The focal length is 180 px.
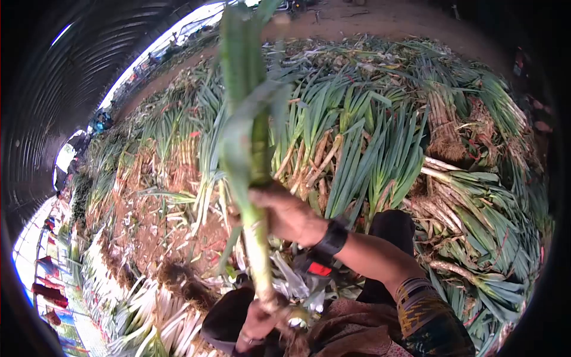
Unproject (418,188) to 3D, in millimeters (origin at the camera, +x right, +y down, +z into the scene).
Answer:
(627, 68, 663)

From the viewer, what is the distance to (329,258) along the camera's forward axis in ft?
0.833

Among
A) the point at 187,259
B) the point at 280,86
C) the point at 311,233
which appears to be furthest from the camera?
the point at 187,259

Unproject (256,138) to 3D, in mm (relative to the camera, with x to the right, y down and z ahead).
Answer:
(-32, -46, 229)

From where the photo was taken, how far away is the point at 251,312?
0.877ft

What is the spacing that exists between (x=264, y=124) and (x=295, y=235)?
0.159 meters

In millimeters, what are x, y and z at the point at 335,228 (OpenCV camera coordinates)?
(79, 80, 252)

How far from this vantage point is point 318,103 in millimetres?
770

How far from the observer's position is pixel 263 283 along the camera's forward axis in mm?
245

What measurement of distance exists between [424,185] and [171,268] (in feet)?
5.180

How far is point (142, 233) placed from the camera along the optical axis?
129.9cm

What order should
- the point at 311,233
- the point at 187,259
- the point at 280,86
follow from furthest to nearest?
the point at 187,259 > the point at 311,233 > the point at 280,86

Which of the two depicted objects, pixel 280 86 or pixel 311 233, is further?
pixel 311 233

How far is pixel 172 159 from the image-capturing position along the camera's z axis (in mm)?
1377

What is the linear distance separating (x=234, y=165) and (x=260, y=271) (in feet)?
0.528

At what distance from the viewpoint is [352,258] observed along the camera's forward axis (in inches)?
9.81

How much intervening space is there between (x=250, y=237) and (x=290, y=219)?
0.195ft

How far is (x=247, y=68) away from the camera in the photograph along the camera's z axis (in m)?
0.206

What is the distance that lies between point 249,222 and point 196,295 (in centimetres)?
98.8

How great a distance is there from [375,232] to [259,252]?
1.018ft

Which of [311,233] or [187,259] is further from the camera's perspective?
[187,259]

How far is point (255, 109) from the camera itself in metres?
0.182
